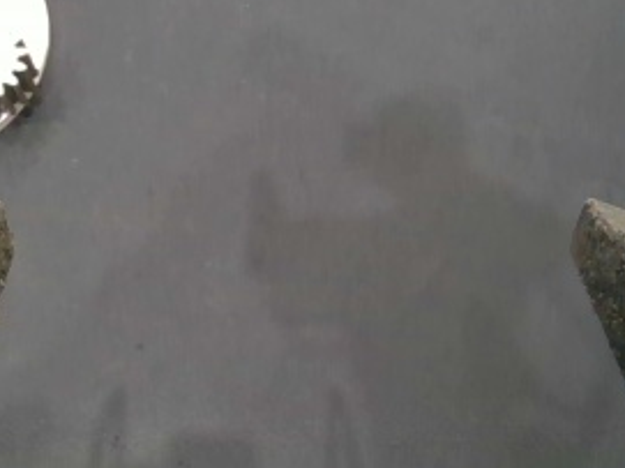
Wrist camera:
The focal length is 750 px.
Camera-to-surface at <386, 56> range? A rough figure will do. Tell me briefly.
Estimated at 40 cm.
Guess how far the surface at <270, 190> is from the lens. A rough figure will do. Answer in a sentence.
Its depth is about 38 cm.
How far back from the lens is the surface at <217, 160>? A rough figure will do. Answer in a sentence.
It's 38 cm away.
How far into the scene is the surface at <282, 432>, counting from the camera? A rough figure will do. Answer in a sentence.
It's 35 cm away.
